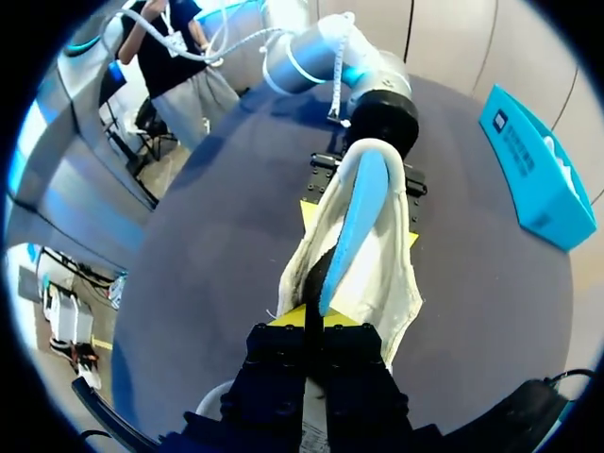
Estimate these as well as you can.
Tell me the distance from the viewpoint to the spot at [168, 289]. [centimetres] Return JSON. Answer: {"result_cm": 20.2}
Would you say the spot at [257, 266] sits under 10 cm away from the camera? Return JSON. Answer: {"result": false}
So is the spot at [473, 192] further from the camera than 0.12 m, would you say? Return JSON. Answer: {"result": true}
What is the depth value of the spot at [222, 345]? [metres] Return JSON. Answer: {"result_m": 0.175}
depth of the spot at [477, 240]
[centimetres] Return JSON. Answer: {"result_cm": 21.5}
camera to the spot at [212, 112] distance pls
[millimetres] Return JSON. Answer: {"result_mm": 866}
